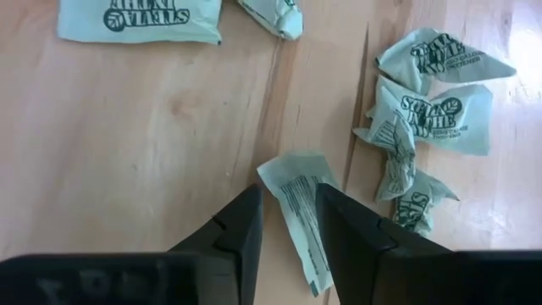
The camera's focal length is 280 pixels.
The flat packet sits 0.092 meters from the gripper's fingertips.
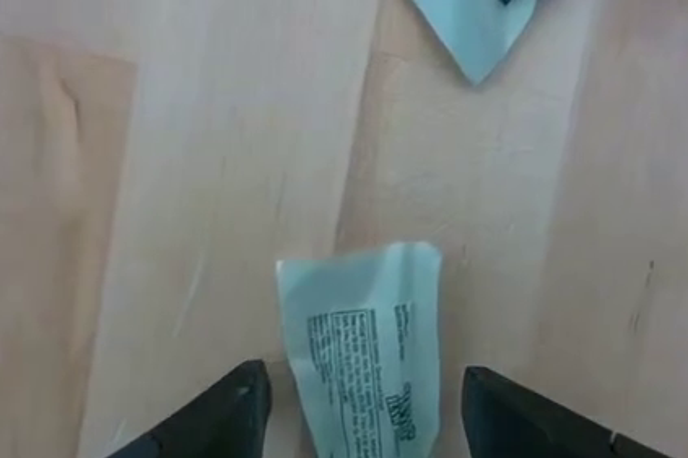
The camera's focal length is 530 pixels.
The single flat packet sits 0.016 meters from the gripper's fingertips.
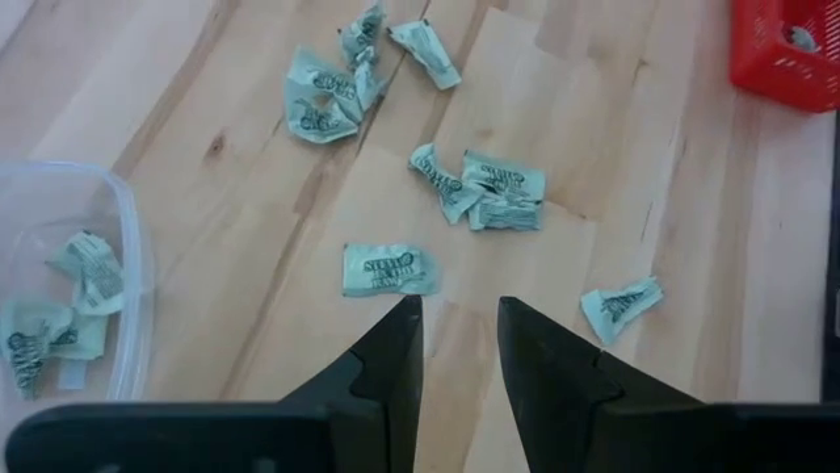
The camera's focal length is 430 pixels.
The single flat packet sits 0.158 meters from the gripper's fingertips.
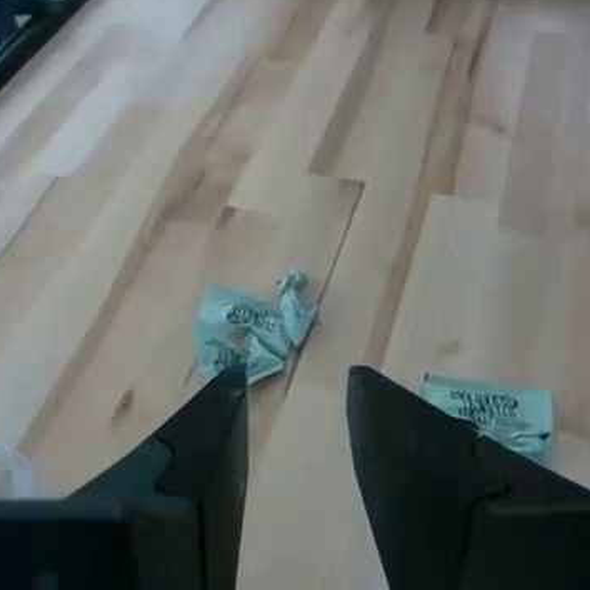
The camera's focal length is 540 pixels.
The crumpled packet @ x=249, y=325 sits 0.196 meters from the gripper's fingertips.
